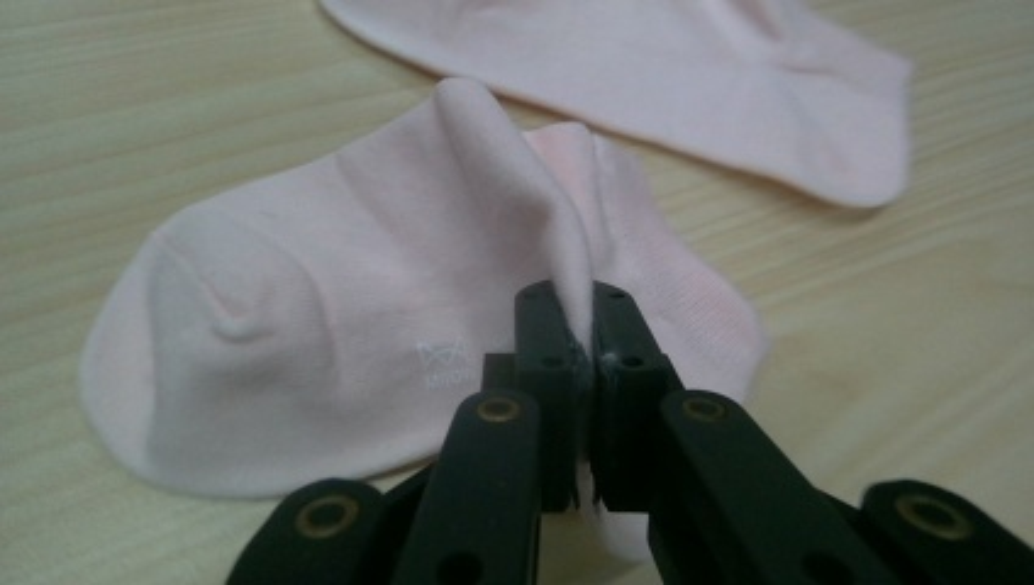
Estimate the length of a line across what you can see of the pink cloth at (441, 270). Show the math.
True size ~ 13.4 cm
Endpoints: (86, 346), (661, 224)
Size in pixels = sqrt((661 - 86)**2 + (346 - 224)**2) = 588 px
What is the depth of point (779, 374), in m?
0.13
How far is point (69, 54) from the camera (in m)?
0.14
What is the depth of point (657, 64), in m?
0.17
